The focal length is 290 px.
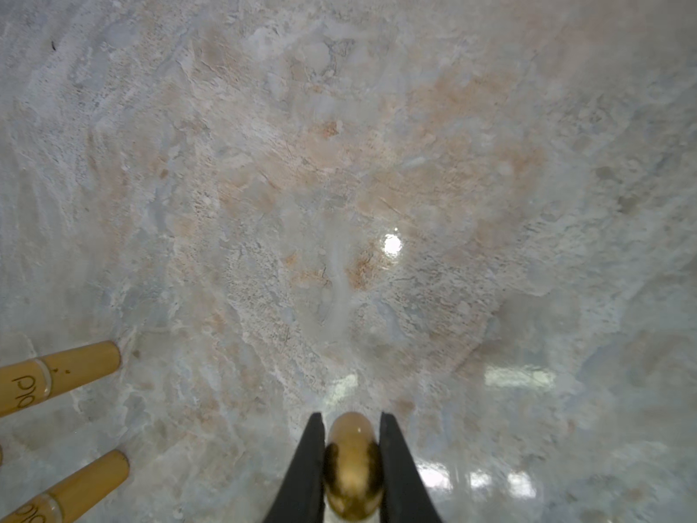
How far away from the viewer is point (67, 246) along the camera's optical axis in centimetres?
17.9

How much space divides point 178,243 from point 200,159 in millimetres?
43

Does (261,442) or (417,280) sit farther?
(261,442)

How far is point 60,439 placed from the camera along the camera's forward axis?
183 millimetres

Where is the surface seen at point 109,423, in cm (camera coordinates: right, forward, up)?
(-13.9, 17.4, -8.8)

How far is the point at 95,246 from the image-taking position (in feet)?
0.57

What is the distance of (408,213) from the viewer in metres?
0.13

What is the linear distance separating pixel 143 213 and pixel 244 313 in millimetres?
79

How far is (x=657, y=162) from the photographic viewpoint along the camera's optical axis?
105mm

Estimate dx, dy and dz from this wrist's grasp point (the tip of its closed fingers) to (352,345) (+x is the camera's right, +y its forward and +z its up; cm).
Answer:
(-0.1, 4.0, 1.5)

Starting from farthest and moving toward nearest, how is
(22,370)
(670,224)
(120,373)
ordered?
(120,373) → (22,370) → (670,224)

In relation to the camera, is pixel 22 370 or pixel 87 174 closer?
pixel 22 370

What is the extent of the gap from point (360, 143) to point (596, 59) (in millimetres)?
95

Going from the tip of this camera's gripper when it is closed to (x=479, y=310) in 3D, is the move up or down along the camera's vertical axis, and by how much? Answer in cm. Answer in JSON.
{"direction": "up", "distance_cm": 3.1}

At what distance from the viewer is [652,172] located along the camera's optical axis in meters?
0.10

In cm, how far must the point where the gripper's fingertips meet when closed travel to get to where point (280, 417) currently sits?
6.5

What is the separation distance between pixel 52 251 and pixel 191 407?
0.13 metres

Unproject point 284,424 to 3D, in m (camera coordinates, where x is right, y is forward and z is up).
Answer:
(-0.032, 0.145, -0.075)

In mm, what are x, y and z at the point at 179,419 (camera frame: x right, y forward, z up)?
(-91, 161, -80)

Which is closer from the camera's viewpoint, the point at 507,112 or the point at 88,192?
the point at 507,112

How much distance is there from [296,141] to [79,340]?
17.0 centimetres

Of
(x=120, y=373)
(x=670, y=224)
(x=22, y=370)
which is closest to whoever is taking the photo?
(x=670, y=224)

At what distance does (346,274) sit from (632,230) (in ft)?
0.37

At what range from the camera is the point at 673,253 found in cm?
10.4

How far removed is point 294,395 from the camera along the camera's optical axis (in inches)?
5.63

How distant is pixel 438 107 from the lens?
124 mm

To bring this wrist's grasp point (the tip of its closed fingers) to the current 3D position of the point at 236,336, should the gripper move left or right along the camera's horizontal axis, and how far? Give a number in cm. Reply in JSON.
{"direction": "left", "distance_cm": 6.0}
